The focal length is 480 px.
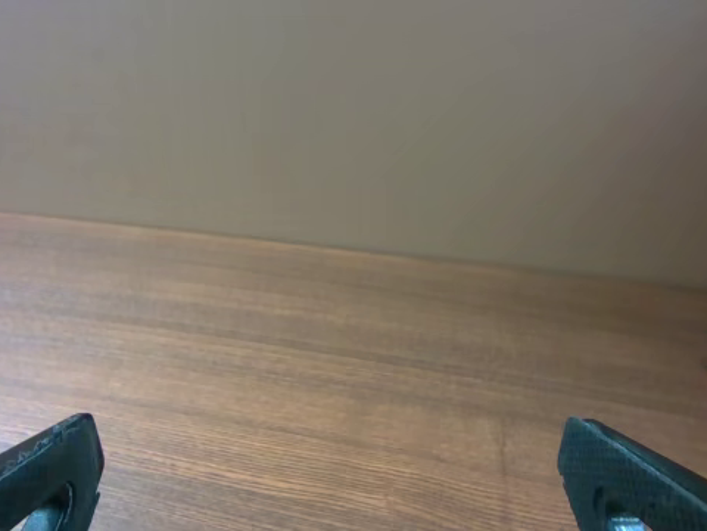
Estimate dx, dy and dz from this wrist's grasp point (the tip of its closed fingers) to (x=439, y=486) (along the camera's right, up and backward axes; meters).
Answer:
(0.058, -0.108, -0.216)

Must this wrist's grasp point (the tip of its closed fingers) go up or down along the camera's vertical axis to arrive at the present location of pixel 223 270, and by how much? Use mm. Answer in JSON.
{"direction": "up", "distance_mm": 29}

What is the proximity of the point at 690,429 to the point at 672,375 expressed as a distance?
0.236 ft

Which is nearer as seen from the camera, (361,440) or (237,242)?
(361,440)

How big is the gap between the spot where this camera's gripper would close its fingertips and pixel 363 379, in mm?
312

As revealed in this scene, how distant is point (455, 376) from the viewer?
413 mm

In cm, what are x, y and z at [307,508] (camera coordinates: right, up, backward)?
(-2.9, -14.8, -29.0)

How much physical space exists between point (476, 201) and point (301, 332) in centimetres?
27.6

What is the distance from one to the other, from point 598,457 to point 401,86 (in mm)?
509

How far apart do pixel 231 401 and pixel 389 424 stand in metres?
0.122

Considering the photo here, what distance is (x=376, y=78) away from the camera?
53.7 centimetres

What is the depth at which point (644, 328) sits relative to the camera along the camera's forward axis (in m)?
0.505

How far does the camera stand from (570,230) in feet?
1.918

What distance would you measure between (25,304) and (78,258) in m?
0.108

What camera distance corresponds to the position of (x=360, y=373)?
40.9 centimetres

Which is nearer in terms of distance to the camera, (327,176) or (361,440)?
(361,440)

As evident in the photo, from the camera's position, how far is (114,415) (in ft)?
1.134

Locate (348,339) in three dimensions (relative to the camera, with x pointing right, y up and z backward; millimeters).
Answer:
(-5, -70, -450)

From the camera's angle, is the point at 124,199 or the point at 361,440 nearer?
the point at 361,440

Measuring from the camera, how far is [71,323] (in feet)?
1.462

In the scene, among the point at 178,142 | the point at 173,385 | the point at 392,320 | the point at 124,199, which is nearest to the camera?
the point at 173,385

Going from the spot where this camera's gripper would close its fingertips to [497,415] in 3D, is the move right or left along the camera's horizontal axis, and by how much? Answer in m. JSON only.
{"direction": "right", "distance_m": 0.114}

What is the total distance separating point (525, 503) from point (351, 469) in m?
0.112

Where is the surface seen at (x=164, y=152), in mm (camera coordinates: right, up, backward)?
(-247, 147, -613)

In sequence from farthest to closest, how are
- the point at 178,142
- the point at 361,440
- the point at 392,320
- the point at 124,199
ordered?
the point at 124,199, the point at 178,142, the point at 392,320, the point at 361,440

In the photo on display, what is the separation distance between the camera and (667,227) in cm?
56.7

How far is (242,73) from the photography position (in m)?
0.553
